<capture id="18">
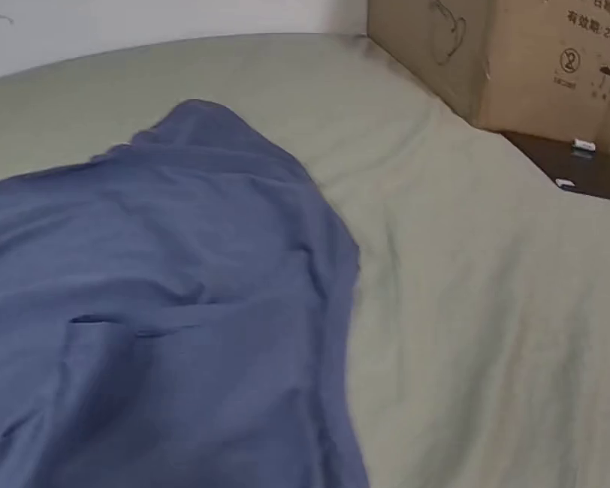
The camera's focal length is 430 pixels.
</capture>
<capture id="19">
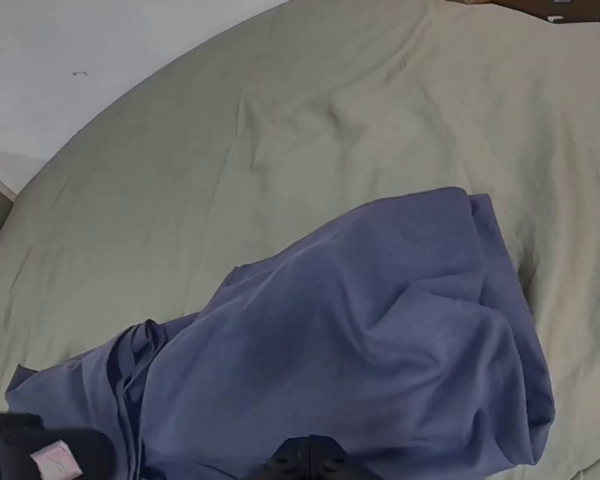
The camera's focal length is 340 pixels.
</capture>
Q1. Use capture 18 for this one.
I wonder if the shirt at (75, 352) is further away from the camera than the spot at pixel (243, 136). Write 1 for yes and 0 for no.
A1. 0

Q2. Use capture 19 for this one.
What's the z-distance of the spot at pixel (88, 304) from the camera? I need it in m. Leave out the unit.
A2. 0.319

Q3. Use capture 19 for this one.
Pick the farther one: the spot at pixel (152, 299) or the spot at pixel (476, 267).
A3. spot at pixel (152, 299)

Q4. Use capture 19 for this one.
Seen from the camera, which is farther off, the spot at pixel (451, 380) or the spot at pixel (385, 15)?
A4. spot at pixel (385, 15)

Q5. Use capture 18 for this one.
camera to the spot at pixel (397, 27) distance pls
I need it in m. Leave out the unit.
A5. 0.887

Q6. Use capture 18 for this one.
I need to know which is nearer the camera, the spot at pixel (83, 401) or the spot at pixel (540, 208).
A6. spot at pixel (83, 401)

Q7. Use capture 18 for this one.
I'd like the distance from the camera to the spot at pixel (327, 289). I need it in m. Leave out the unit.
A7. 0.327

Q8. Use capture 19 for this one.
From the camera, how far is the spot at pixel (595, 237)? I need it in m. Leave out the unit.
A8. 0.158

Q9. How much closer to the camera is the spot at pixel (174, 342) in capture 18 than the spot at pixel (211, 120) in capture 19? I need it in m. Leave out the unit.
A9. 0.179

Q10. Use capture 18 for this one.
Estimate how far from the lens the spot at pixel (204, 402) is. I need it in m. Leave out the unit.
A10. 0.242

